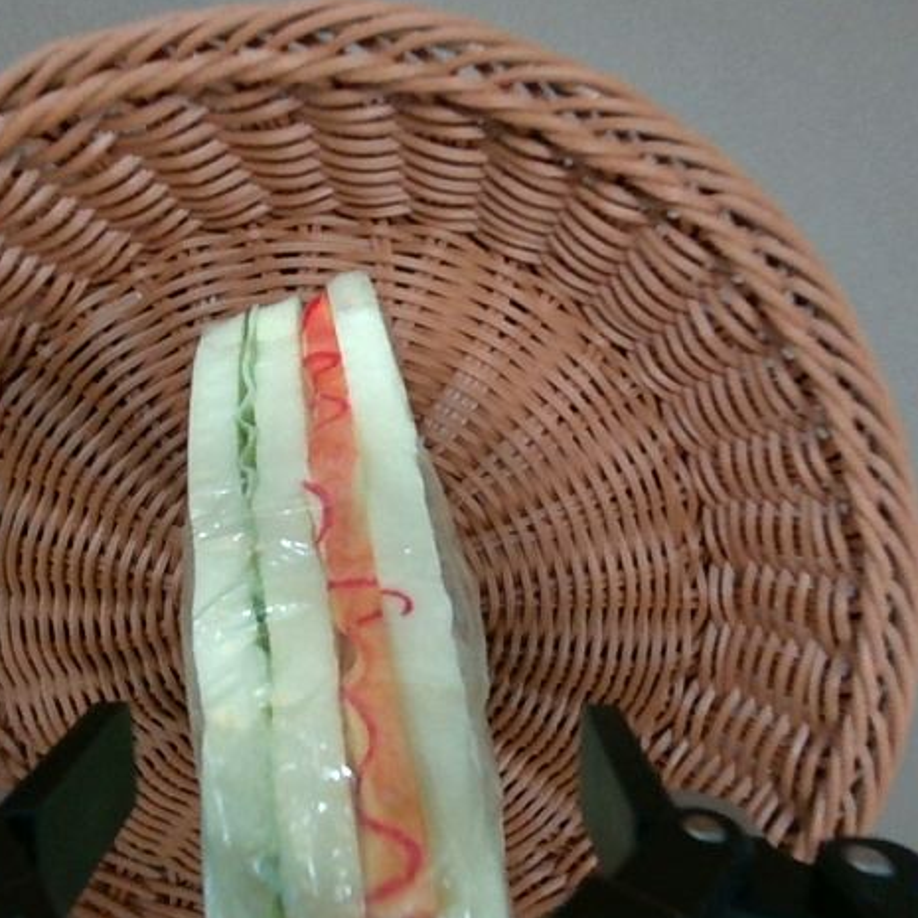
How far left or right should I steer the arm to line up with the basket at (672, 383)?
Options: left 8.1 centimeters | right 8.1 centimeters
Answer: right 8.1 centimeters
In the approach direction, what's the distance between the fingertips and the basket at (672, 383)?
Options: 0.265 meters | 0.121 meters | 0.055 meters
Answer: 0.055 meters
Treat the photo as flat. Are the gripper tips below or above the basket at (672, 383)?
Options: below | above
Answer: below
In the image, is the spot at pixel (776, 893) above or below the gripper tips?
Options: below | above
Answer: below
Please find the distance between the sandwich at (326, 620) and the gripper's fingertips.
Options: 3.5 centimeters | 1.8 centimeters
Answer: 3.5 centimeters
